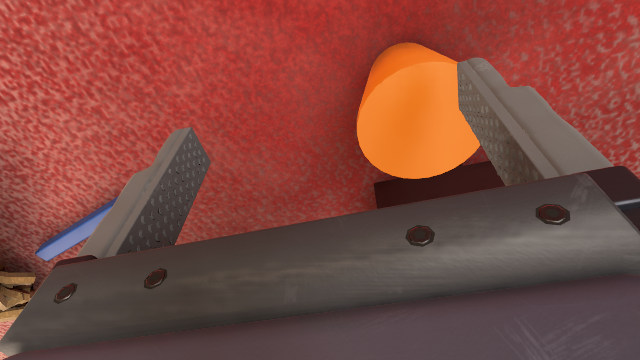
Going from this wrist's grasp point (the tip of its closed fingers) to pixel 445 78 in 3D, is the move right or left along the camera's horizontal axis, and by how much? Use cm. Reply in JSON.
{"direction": "right", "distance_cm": 5.8}

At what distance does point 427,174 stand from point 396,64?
0.07m

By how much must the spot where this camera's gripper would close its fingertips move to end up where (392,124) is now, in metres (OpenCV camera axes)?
(0.037, -0.002, 0.033)

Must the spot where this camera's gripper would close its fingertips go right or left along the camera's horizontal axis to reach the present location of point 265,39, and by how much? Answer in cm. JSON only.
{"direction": "left", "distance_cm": 3.4}

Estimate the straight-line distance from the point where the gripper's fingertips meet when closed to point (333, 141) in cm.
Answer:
11.7

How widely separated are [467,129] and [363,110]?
5.5 centimetres

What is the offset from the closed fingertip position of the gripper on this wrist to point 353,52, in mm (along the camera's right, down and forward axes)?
(20, -54, 75)

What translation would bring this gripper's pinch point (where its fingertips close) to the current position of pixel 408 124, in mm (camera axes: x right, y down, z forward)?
(45, -2, 33)

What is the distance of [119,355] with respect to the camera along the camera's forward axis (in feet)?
0.19

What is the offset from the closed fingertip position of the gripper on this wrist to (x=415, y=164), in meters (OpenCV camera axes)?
(0.052, 0.018, 0.048)

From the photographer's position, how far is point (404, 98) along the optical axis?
6.99 inches

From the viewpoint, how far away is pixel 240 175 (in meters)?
0.29

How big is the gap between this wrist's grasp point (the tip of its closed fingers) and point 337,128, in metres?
0.11

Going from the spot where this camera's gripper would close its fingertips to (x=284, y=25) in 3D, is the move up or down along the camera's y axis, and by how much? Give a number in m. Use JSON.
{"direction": "up", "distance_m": 0.067}

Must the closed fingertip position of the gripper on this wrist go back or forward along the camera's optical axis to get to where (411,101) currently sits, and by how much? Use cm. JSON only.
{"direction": "forward", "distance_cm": 2.5}

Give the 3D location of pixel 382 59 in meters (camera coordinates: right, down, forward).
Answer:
(0.036, -0.070, 0.210)

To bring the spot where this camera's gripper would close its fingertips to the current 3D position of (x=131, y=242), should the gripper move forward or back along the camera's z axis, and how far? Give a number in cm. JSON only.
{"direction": "back", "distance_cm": 4.6}

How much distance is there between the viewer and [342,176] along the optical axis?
0.952 ft

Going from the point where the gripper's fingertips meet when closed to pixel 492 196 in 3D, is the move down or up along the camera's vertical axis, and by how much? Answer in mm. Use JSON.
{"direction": "down", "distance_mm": 29}

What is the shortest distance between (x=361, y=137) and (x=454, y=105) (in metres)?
0.05
